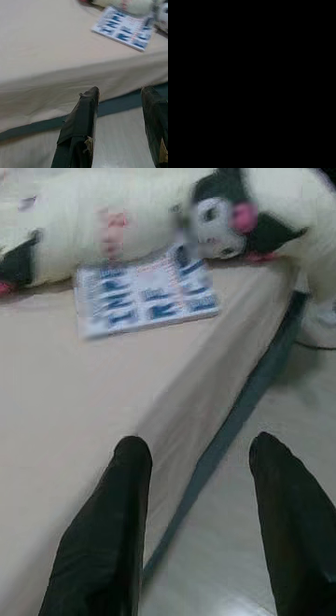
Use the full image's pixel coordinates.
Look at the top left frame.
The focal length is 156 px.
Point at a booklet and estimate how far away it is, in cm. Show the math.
Pixel: (126, 28)
Opposite edges: (102, 14), (151, 34)
Apparent span = sqrt((151 - 102)**2 + (34 - 14)**2) = 53 px
Actual span ~ 20.1 cm
Depth = focal length * actual span / apparent span = 156 * 20.1 / 53 = 59.2 cm
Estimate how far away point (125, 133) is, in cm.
80.6
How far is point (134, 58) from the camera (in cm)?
55.8
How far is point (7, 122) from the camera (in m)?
0.598
